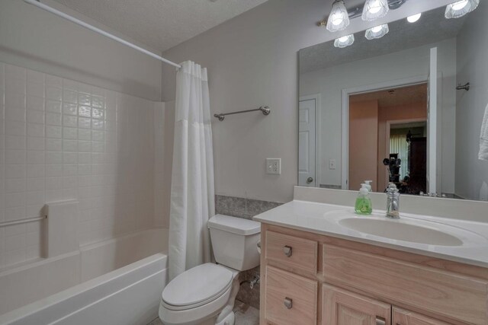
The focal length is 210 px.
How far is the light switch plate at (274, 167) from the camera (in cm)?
153.7
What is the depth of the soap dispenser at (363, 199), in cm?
109.8
